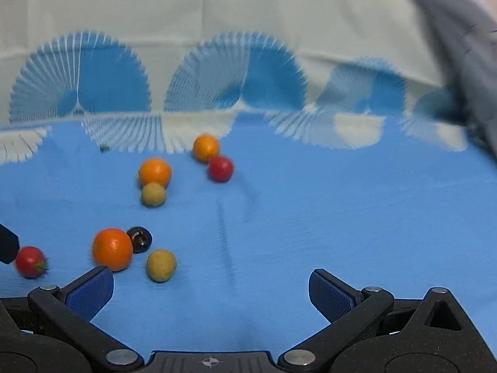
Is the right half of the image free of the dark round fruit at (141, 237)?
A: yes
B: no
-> A
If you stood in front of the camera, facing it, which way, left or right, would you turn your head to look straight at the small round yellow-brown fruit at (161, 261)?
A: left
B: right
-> B
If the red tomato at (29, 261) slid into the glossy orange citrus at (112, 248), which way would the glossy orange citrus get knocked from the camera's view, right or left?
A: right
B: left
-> A
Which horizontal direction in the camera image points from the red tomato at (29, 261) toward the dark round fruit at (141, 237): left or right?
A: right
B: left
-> A
